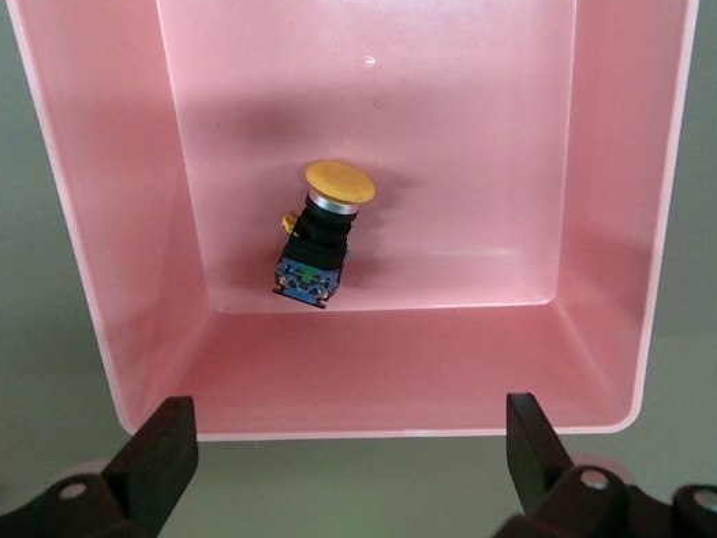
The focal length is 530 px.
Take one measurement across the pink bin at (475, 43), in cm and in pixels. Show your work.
True span ≈ 24.5 cm
Edge pixels: (52, 161), (673, 161)
Span in the image = 673 - 52 = 621 px
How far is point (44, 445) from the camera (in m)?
0.384
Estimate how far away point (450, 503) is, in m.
0.397
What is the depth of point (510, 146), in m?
0.297
